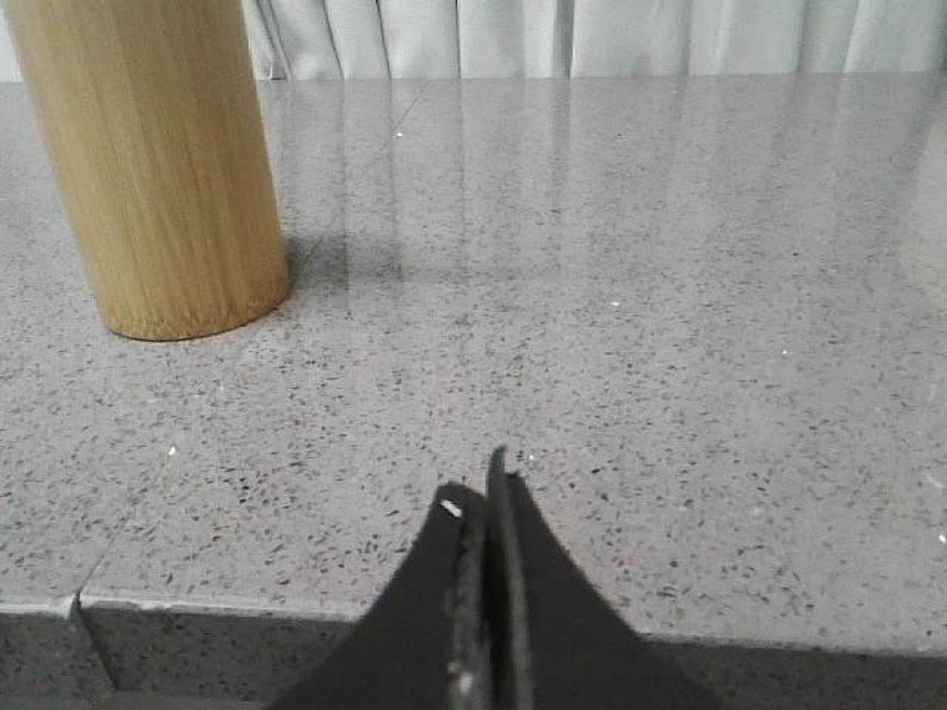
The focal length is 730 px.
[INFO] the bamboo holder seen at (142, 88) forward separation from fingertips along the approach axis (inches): 6.4
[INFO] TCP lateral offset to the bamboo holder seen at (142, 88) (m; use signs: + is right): -0.114
